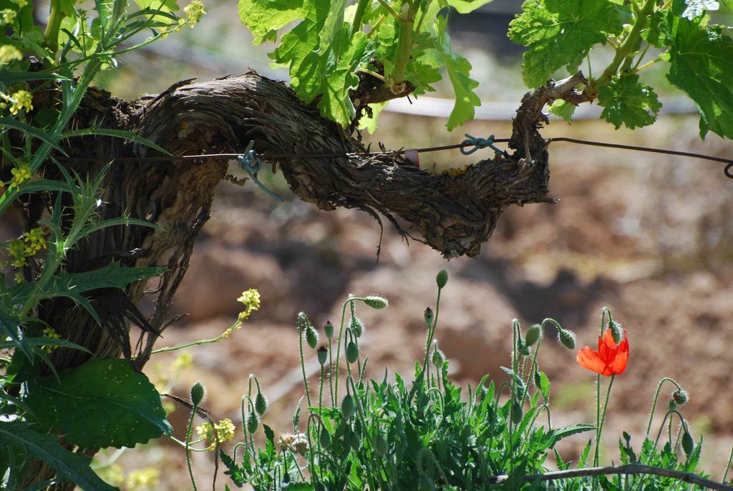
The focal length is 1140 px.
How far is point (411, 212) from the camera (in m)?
1.20
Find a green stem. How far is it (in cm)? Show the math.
Location: (431, 335)
Endpoints: (423, 381), (440, 288)
Size in pixels = sqrt((440 - 423)^2 + (381 - 288)^2) = 95 px
Real size: about 9.6 cm
Depth = focal length * real size / size in pixels = 1140 * 9.6 / 95 = 115.2 cm
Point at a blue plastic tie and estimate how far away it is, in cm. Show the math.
Location: (253, 167)
Endpoints: (244, 150), (280, 201)
Size in pixels = sqrt((280 - 244)^2 + (201 - 150)^2) = 62 px
Real size: about 6.2 cm
Depth = focal length * real size / size in pixels = 1140 * 6.2 / 62 = 114.0 cm
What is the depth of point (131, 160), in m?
1.19
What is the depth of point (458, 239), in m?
1.19
